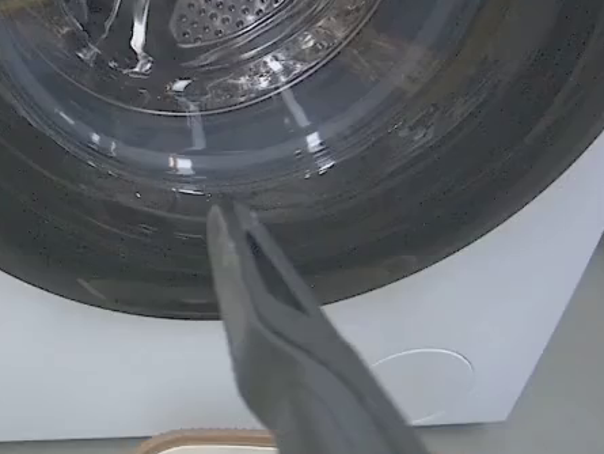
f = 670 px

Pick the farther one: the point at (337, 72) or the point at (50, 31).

The point at (337, 72).

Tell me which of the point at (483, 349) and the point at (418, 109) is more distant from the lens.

The point at (483, 349).

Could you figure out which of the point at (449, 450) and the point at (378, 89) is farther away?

The point at (449, 450).

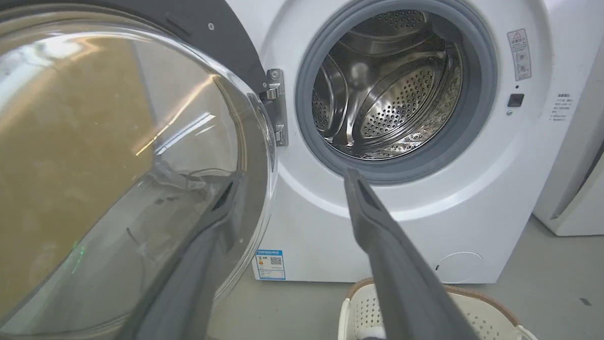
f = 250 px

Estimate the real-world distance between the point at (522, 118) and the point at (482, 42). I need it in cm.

Approx. 16.2 centimeters.

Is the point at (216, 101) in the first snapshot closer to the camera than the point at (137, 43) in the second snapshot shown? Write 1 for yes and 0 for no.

0

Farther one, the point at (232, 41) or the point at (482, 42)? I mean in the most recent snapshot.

The point at (482, 42).

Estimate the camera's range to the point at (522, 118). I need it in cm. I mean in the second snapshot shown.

Approx. 41.6 centimeters.

